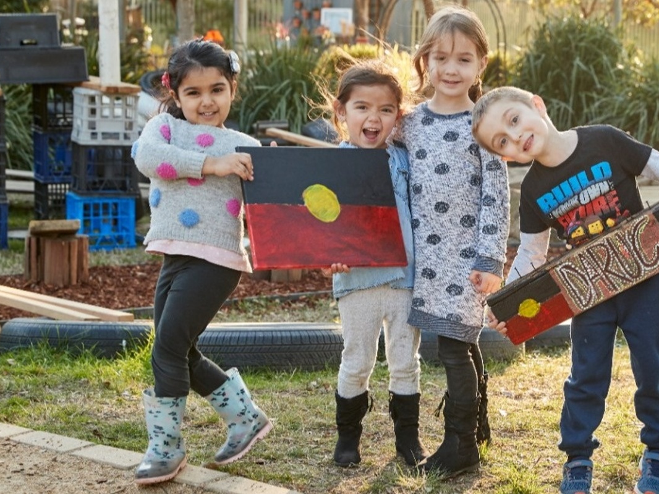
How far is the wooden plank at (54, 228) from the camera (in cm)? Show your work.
Edges: (28, 227), (79, 227)
Actual span ≈ 31.0 cm
Span in pixels = 79 − 28 = 51 px
Focal length ≈ 1260 px
Distance = focal length × actual span ÷ span in pixels = 1260 × 31.0 ÷ 51 = 765.9 cm
